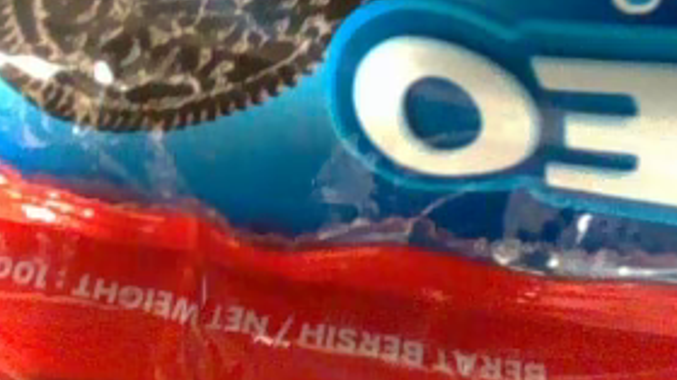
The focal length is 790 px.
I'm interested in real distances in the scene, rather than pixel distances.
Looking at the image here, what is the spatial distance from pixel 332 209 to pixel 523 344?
0.03m

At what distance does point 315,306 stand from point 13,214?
3.6 centimetres

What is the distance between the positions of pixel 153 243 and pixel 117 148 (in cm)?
1.2

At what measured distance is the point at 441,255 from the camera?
9.3cm

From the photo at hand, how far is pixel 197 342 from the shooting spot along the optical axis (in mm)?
87

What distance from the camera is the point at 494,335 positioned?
0.09m

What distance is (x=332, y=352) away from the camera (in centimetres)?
8.9

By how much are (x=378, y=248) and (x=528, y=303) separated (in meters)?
0.02

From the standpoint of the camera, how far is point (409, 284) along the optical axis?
9.2 cm

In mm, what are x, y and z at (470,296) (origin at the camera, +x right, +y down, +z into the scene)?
(15, 12, 93)

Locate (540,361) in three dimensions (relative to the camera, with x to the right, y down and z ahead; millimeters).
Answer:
(23, 20, 94)

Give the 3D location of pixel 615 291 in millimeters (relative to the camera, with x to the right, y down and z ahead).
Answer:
(31, 12, 97)

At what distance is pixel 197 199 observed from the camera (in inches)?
3.54

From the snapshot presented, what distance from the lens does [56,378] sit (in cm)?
8.4

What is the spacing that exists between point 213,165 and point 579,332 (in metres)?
0.05

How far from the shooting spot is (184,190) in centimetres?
9.0

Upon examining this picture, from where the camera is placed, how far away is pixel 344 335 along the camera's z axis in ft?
0.29
